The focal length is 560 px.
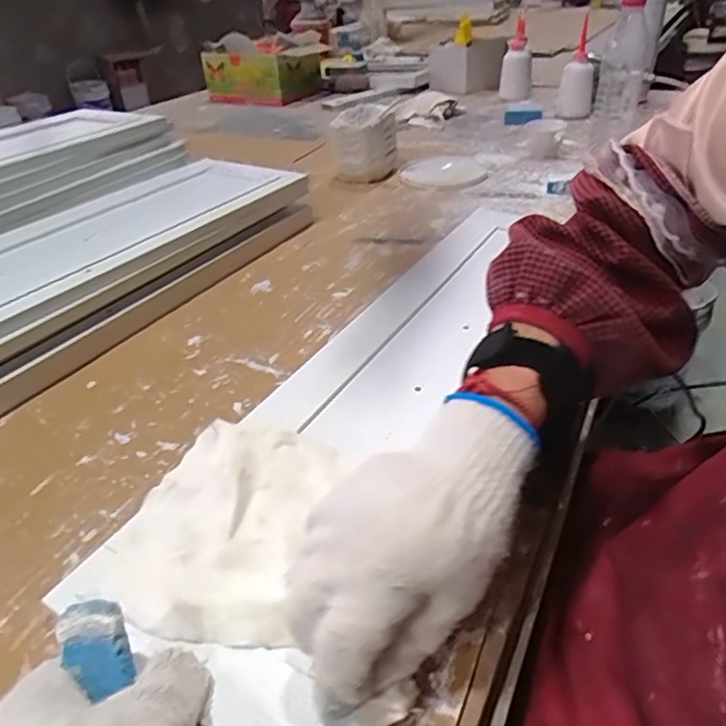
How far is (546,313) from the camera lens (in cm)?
28.7

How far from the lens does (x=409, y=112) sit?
110.1 cm

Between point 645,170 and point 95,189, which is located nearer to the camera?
point 645,170

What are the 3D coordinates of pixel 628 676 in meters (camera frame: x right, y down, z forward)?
(0.142, 0.169, 0.302)

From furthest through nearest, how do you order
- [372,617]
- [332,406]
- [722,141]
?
[332,406] > [722,141] > [372,617]

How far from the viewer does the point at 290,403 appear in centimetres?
40.4

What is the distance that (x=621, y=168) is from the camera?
0.292 meters

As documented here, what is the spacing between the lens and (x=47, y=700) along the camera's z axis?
0.202 metres

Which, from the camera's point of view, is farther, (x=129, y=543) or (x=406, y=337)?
(x=406, y=337)

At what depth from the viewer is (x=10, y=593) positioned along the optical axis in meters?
0.308

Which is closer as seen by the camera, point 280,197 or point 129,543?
point 129,543

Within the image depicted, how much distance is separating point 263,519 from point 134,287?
0.304 m

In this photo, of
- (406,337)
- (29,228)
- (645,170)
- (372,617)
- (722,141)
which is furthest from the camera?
(29,228)

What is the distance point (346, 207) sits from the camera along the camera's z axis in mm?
747

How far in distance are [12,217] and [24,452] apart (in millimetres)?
328

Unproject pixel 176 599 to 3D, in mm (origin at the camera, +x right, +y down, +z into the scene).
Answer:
(-92, 117, 279)

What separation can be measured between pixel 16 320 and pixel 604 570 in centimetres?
45.7

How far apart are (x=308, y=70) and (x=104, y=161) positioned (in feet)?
2.784

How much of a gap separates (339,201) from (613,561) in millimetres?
577

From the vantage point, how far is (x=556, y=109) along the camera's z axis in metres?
1.097

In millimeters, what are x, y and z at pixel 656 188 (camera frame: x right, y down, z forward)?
(146, -87, 279)

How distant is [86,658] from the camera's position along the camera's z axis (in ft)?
0.740

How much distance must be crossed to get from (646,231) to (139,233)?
534mm
